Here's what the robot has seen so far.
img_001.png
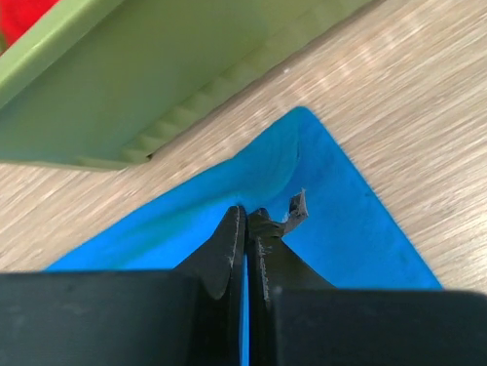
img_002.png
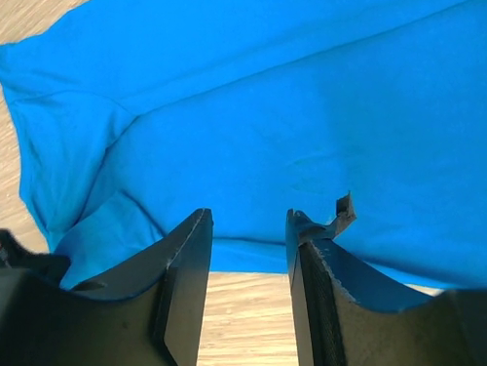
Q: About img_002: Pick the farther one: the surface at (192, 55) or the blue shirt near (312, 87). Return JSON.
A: {"estimate": "surface at (192, 55)"}
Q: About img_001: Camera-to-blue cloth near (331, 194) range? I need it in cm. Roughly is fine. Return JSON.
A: {"estimate_cm": 25}
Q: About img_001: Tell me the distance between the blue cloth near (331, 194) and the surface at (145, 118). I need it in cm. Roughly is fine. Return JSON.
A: {"estimate_cm": 13}
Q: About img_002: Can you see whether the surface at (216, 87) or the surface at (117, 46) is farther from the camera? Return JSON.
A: {"estimate": "surface at (117, 46)"}
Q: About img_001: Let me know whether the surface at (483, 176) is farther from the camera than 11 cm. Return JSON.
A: {"estimate": true}
